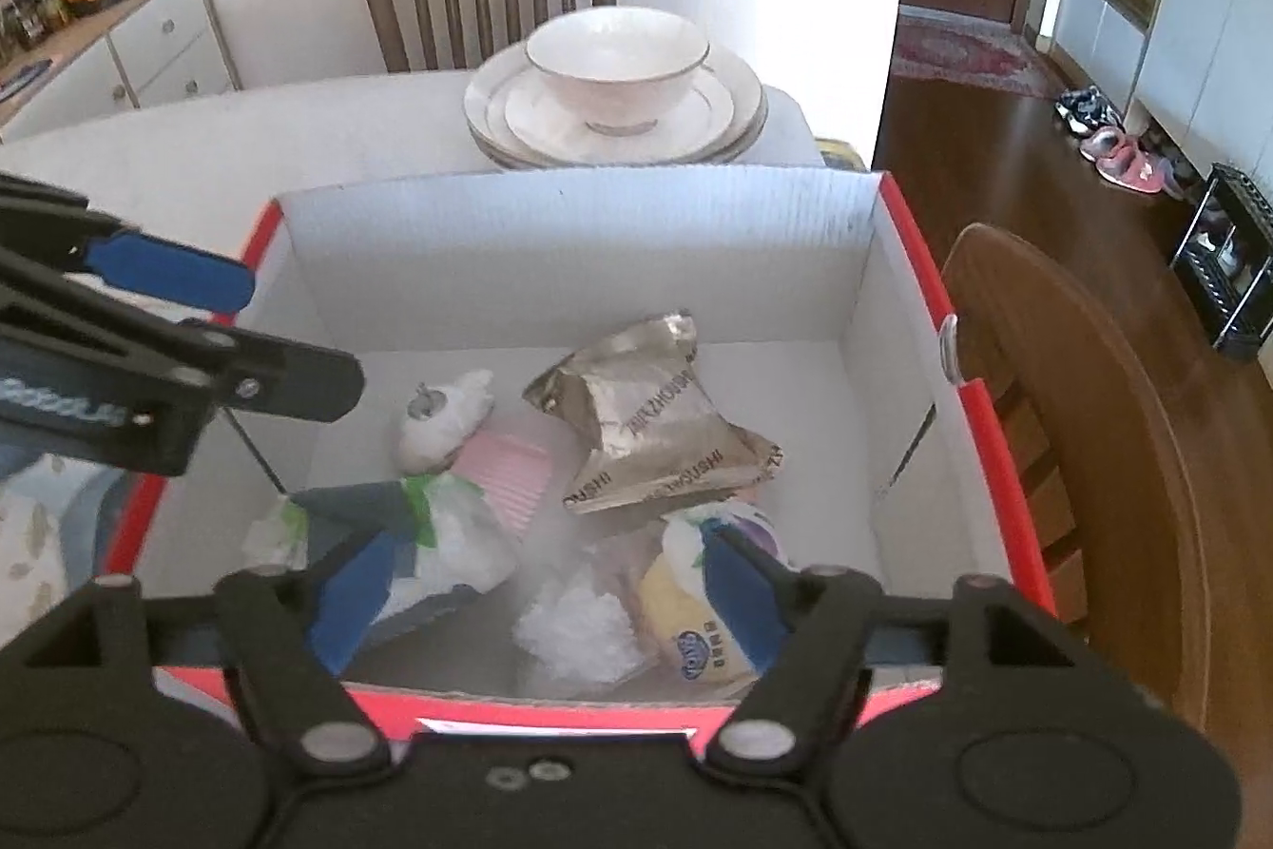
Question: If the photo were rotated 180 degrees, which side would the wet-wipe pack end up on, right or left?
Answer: Right

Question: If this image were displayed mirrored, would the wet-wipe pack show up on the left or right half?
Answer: Right

